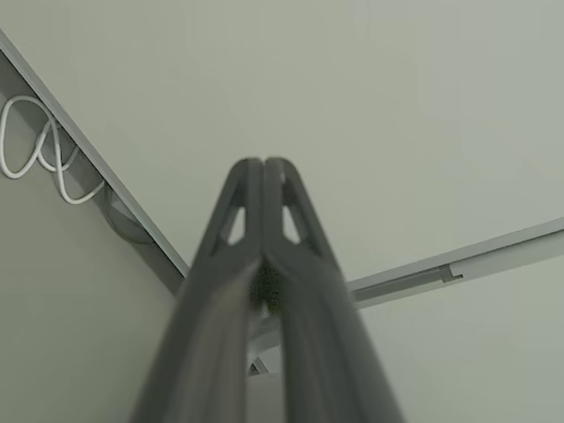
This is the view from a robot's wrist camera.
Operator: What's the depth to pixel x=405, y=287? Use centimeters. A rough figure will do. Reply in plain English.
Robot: The scene depth at pixel x=405, y=287 is 98 centimetres.
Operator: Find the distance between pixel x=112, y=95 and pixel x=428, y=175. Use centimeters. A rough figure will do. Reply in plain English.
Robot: Taking depth into account, pixel x=112, y=95 and pixel x=428, y=175 are 49 centimetres apart.
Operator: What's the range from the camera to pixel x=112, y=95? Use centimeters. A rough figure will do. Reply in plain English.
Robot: From where the picture was taken, pixel x=112, y=95 is about 75 centimetres away.
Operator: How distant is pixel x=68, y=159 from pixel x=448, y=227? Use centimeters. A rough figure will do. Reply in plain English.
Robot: Pixel x=448, y=227 and pixel x=68, y=159 are 63 centimetres apart.
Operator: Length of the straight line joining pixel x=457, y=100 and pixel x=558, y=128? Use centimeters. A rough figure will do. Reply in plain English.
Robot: The segment joining pixel x=457, y=100 and pixel x=558, y=128 has a length of 16 centimetres.
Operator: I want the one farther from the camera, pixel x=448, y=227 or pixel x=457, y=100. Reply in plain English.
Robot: In this photo, of pixel x=448, y=227 and pixel x=457, y=100, the more distant one is pixel x=448, y=227.
